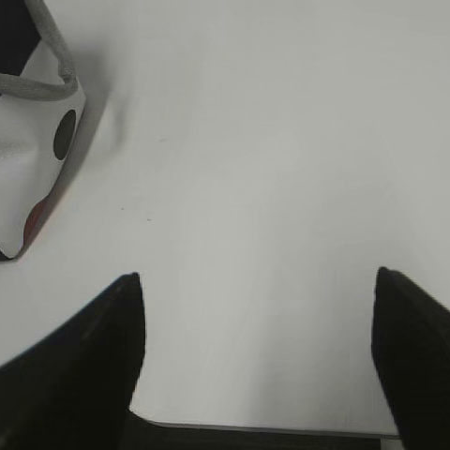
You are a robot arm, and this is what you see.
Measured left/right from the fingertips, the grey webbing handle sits 17.7 cm to the left.
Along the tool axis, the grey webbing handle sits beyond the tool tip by 24.5 cm.
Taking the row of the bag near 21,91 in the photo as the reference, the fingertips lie below it.
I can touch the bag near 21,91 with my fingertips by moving 17.0 cm to the left, 1.0 cm up and 25.2 cm forward.
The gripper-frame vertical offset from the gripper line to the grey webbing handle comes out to 1.7 cm up.
